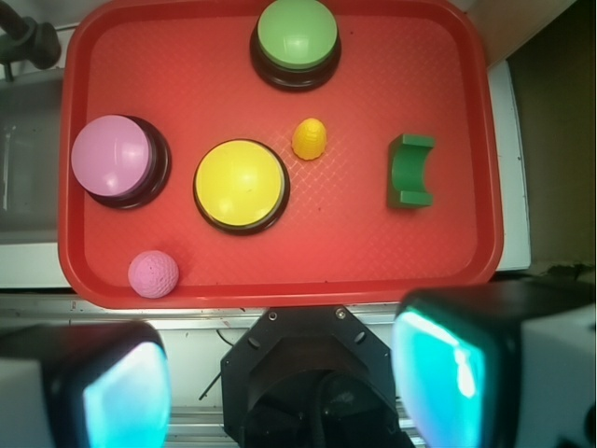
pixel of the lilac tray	Not in view
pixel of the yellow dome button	(241, 183)
